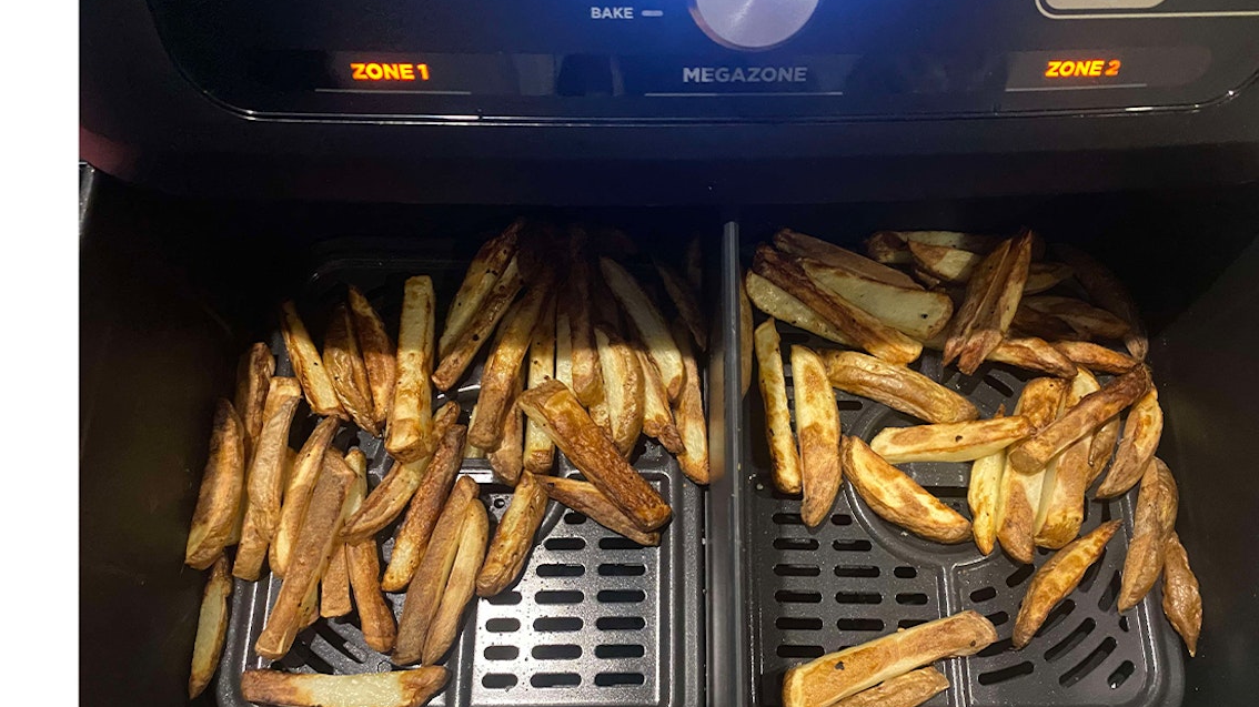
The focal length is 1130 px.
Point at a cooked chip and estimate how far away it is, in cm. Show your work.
Pixel: (345, 689)
Endpoints: (241, 689), (442, 688)
Span in pixels = √((442 - 241)² + (689 - 688)²) = 201 px
True span ≈ 7.6 cm
Distance = focal length × true span / span in pixels = 1130 × 7.6 / 201 = 42.7 cm
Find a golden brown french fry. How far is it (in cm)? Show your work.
Pixel: (880, 660)
Endpoints: (783, 697), (990, 622)
Span in pixels = √((990 - 783)² + (697 - 622)²) = 220 px
True span ≈ 8.5 cm
Distance = focal length × true span / span in pixels = 1130 × 8.5 / 220 = 43.7 cm
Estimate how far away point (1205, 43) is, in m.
0.35
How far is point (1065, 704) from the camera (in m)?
0.44
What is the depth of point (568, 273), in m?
0.50
